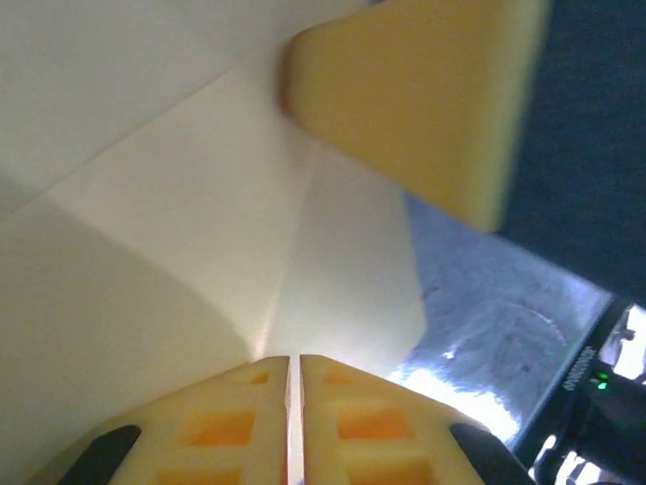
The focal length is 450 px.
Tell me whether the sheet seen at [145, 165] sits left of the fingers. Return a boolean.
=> true
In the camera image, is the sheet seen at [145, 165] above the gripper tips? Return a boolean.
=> true
